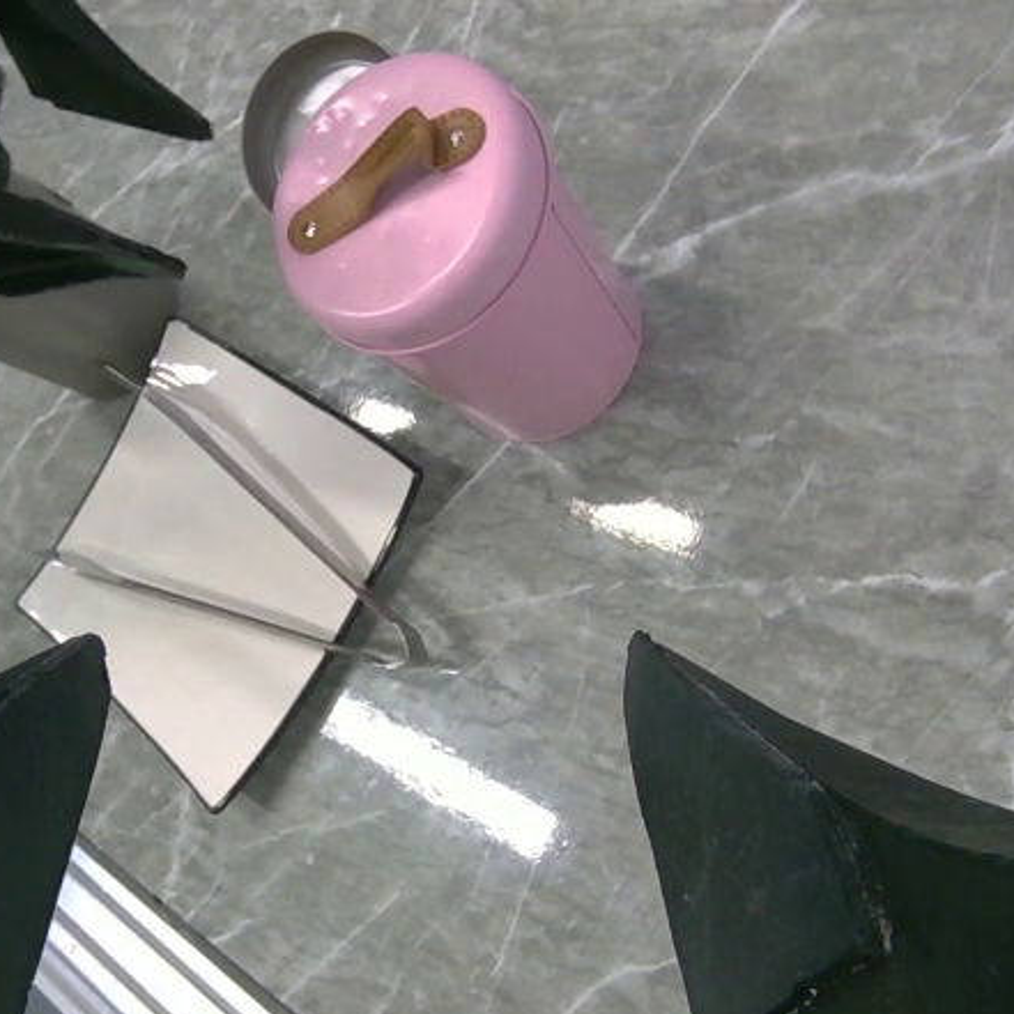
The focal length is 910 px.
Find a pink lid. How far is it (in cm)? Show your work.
Pixel: (444, 242)
Edges: (304, 306), (516, 95)
Size in the image = sqrt((516 - 304)^2 + (306 - 95)^2) = 299 px
Actual size: about 10.3 cm
Depth = focal length * actual size / size in the image = 910 * 10.3 / 299 = 31.3 cm
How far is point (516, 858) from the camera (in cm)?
42.7
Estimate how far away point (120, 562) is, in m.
0.561
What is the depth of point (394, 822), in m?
0.460
